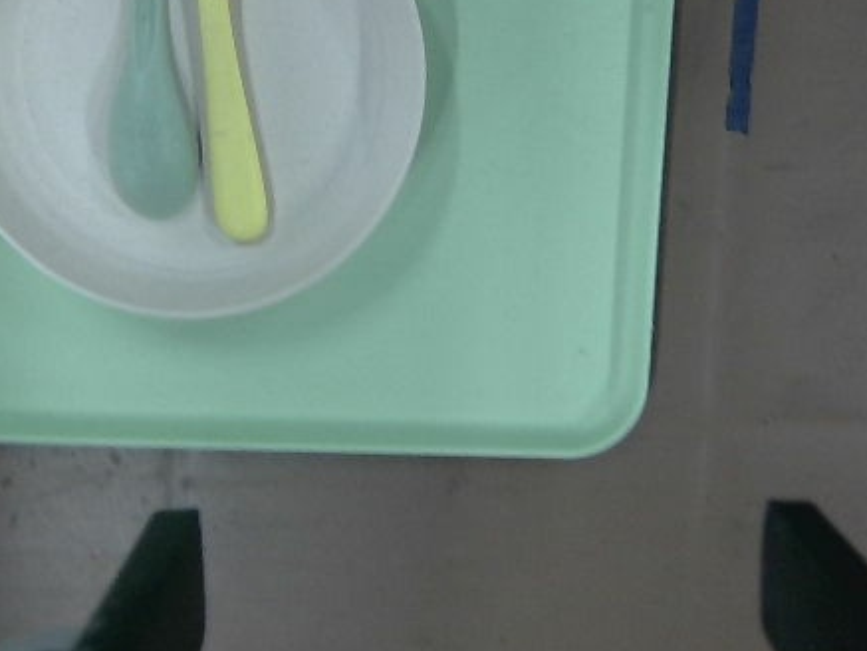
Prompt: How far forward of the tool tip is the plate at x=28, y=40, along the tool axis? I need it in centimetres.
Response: ~23.1 centimetres.

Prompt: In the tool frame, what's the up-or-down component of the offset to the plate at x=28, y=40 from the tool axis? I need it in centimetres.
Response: 9.9 centimetres up.

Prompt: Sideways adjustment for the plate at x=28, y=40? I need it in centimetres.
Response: 17.1 centimetres left.

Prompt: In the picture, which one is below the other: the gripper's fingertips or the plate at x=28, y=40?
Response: The gripper's fingertips.

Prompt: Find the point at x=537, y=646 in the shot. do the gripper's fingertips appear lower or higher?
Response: Higher.

